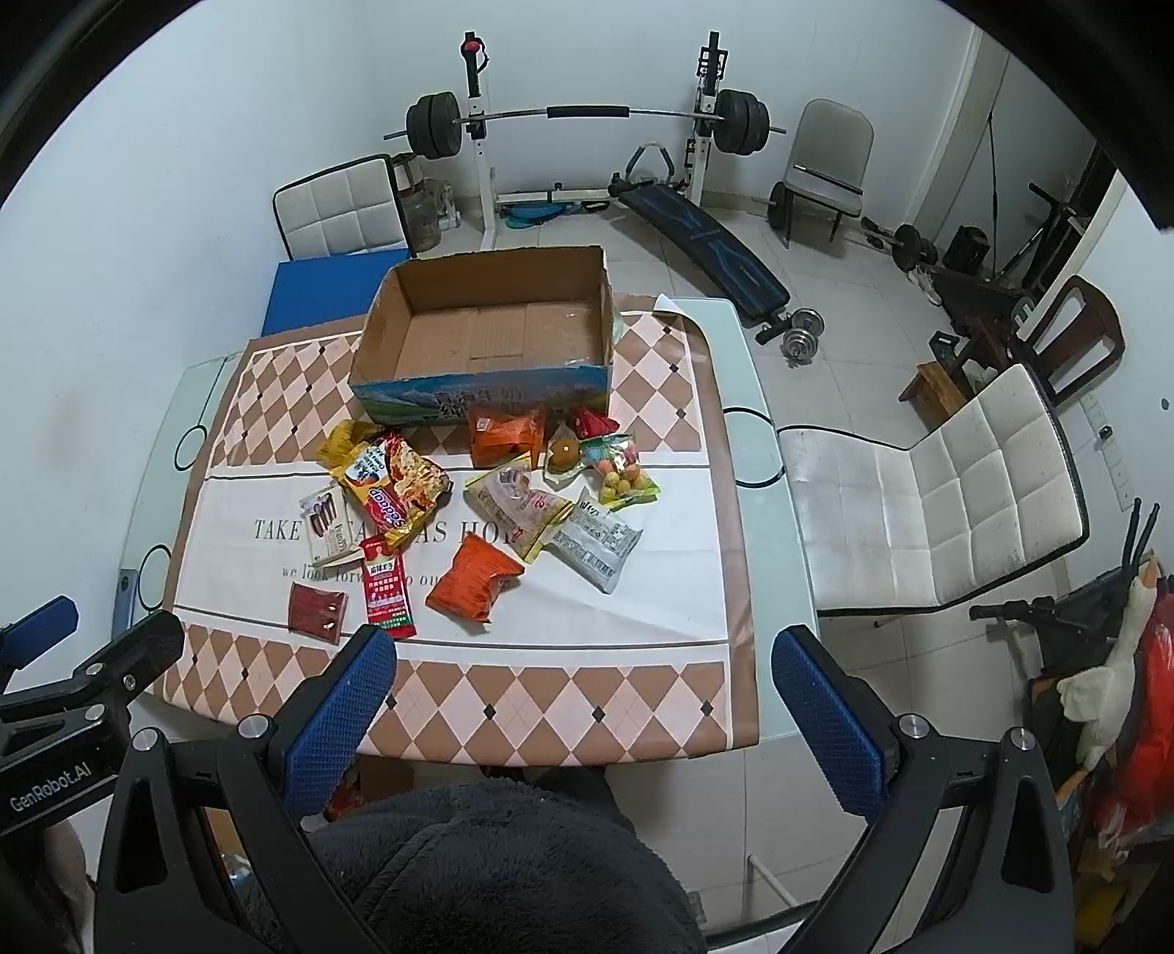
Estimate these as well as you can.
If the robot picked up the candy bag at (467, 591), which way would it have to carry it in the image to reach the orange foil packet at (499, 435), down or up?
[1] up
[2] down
1
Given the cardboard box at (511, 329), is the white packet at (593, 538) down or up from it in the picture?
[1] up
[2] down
2
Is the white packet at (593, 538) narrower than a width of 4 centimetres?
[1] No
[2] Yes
1
